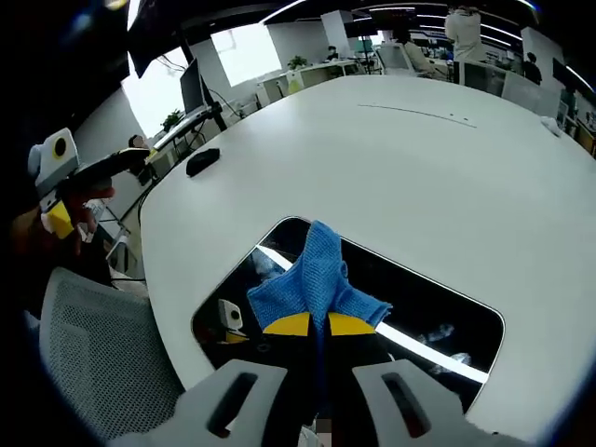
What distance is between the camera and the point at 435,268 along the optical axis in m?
0.128

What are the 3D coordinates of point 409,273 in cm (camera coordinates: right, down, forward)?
(7.6, 3.5, 12.9)

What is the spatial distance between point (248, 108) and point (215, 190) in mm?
4759

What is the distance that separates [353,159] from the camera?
253mm

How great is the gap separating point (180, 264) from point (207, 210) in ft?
0.310

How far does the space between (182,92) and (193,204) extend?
0.879 metres

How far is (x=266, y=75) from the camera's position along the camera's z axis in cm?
368.9

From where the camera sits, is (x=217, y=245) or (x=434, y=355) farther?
(x=217, y=245)

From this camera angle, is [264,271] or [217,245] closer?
[264,271]

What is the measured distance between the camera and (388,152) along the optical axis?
9.66 inches

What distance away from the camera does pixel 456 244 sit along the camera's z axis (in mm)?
133

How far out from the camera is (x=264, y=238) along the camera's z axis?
195 millimetres

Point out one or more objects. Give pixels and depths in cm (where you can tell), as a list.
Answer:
- cloth [317,275]: 10.9 cm
- mirror [438,308]

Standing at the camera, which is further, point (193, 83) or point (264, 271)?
point (193, 83)

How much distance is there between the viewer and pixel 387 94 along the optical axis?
46.6 centimetres

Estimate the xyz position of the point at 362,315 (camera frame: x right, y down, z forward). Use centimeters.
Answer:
(3.3, 5.3, 10.5)

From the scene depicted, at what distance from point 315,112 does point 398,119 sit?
0.231m

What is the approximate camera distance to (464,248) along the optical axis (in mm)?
128
